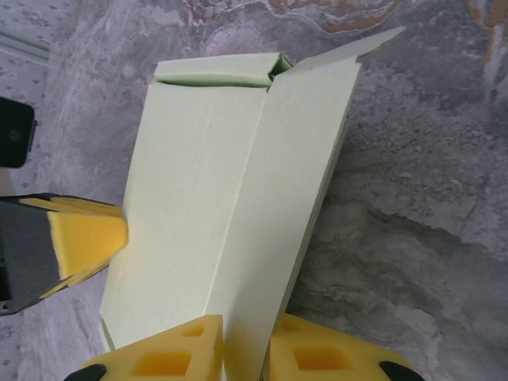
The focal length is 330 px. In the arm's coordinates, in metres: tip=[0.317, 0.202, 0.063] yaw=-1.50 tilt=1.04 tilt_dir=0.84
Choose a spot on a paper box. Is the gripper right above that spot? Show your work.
Paper box: at (238, 144)
Spot straight below the gripper: (242, 328)
Gap right in the image ~ 0.000 m
Gap up in the image ~ 0.056 m
Image right, in the arm's axes = (cos(yaw), sin(yaw)) = (cos(-1.50), sin(-1.50)) = (0.071, -0.997)
Image up, in the arm's axes = (-sin(yaw), cos(yaw)) = (0.997, 0.071)
Move = gap right * image right + gap up * image up = 0.000 * (0.071, -0.997) + 0.056 * (0.997, 0.071) = (0.056, 0.004) m
Target = tip + move = (0.317, 0.202) + (0.056, 0.004) = (0.373, 0.206) m
Length of the move = sqrt(0.056**2 + 0.004**2) = 0.056 m
Lined up (within 0.02 m)? 0.056 >= 0.02, so no
